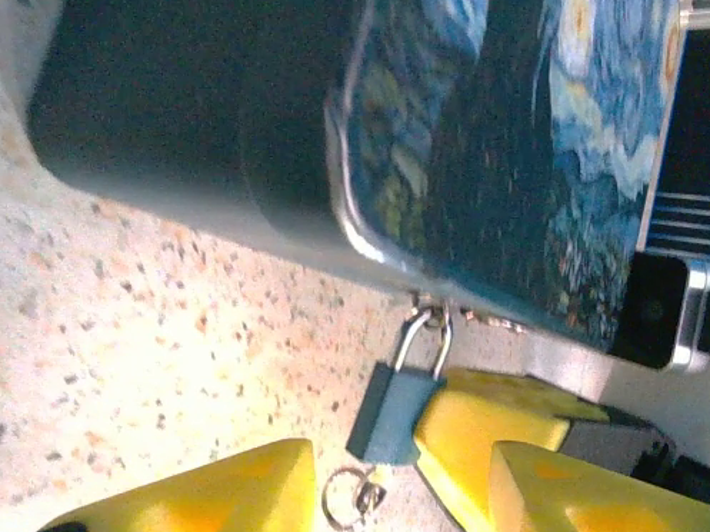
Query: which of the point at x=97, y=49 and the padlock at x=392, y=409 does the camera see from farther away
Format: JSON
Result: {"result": "padlock at x=392, y=409"}
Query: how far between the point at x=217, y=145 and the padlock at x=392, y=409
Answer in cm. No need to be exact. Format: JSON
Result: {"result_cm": 9}
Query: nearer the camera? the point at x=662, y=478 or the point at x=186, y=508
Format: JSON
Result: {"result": "point at x=186, y=508"}
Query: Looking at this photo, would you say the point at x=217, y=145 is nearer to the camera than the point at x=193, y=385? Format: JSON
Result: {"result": true}
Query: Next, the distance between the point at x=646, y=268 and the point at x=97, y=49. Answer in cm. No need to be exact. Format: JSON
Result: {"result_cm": 18}
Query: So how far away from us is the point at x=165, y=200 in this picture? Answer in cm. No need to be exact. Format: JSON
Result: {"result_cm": 9}
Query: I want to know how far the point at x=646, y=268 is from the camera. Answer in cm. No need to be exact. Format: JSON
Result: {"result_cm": 19}
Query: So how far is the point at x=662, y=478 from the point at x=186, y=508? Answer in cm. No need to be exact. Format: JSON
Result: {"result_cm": 16}
